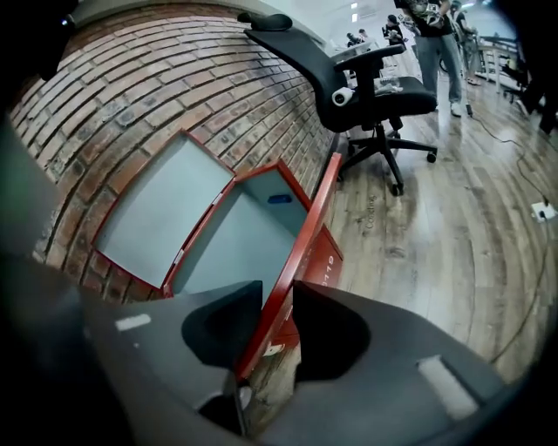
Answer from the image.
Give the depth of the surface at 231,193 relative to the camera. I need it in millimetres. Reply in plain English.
The distance from the camera to the surface at 231,193 is 357 millimetres.

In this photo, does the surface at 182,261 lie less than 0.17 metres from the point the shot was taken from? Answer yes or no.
No.

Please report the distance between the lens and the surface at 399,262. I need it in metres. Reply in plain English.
The surface at 399,262 has a depth from the camera of 0.399 metres.

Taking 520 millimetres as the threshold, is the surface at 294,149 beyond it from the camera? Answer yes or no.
Yes.

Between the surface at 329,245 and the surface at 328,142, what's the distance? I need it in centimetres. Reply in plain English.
The surface at 329,245 and the surface at 328,142 are 103.2 centimetres apart.

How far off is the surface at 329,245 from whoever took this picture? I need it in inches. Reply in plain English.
The surface at 329,245 is at a depth of 16.0 inches.

